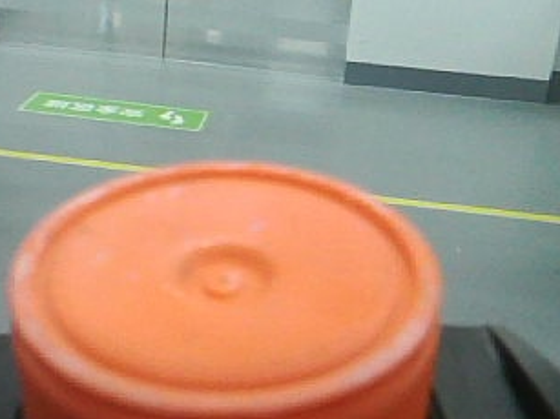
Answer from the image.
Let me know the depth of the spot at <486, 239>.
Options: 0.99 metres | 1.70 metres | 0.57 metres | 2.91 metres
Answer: 2.91 metres
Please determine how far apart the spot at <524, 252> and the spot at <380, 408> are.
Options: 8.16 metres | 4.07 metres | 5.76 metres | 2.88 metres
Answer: 2.88 metres
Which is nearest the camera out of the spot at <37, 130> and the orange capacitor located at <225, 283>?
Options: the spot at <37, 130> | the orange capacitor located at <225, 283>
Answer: the orange capacitor located at <225, 283>
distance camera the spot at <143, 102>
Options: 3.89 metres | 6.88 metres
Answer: 3.89 metres
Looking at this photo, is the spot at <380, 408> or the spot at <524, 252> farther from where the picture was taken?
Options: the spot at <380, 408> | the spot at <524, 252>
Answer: the spot at <524, 252>
